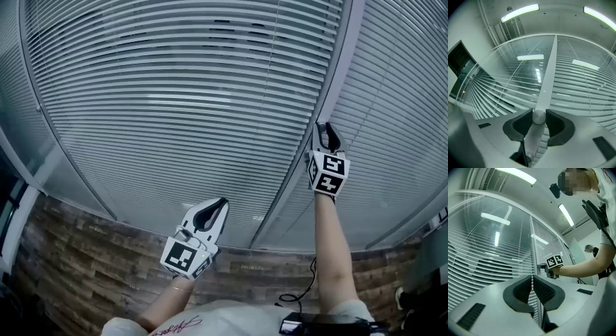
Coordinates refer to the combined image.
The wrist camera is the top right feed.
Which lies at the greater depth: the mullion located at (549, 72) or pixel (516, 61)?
Pixel (516, 61)
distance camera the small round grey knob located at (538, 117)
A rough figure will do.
4 inches
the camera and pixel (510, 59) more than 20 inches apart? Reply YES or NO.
NO
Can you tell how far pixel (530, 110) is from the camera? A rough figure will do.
4 inches
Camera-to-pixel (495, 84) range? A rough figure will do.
10 inches
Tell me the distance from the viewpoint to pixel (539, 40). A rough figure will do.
21 inches
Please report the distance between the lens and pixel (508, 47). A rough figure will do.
25 inches
